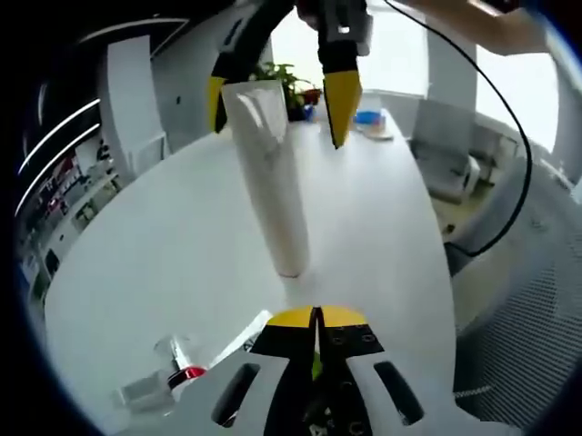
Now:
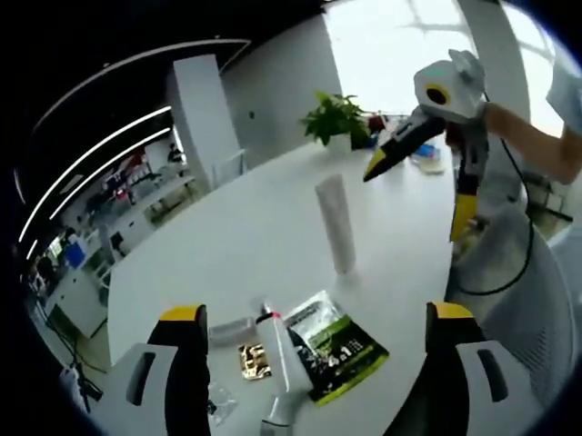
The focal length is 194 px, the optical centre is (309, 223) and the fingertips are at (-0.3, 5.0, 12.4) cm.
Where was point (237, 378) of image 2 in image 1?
out of view
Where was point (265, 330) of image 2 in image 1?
[182, 397]
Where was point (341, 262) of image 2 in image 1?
[287, 261]
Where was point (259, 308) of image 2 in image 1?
[170, 357]
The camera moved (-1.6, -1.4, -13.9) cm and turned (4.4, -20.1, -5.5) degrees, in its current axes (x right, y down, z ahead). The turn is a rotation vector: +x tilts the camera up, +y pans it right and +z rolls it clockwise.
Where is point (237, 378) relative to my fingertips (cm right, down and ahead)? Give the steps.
Same point in image 1: out of view, so can't triangulate
Estimated depth ≈ 20.2 cm
Right of the camera ≈ -10.7 cm
Down from the camera ≈ 22.9 cm
From the fingertips = (right, down, depth) - fingertips = (-10.7, 22.9, 20.2) - (-0.3, 5.0, 12.4) = (-10.4, 17.9, 7.8) cm
Is that point where the fingertips would close? no
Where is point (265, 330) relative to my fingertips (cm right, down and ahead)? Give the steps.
Same point in image 1: (182, 397)
Lens distortion: too large to triangulate
Estimated depth ≈ 23.4 cm
Right of the camera ≈ -6.2 cm
Down from the camera ≈ 14.8 cm
From the fingertips = (right, down, depth) - fingertips = (-6.2, 14.8, 23.4) - (-0.3, 5.0, 12.4) = (-5.9, 9.8, 11.0) cm
Is that point where the fingertips would close? no
